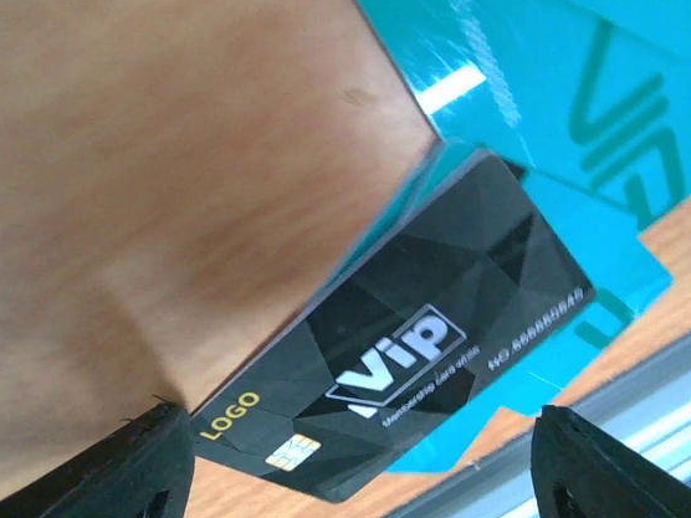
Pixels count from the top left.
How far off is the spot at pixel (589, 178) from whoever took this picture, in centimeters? Roughly 9.4cm
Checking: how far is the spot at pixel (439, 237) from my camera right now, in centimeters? Roughly 8.9cm
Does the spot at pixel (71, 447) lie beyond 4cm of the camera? Yes
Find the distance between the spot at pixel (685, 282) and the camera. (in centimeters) Roughly 12.5cm
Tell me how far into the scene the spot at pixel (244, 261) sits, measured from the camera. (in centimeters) Roughly 8.2cm
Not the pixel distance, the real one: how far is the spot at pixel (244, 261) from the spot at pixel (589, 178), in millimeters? Roughly 68mm
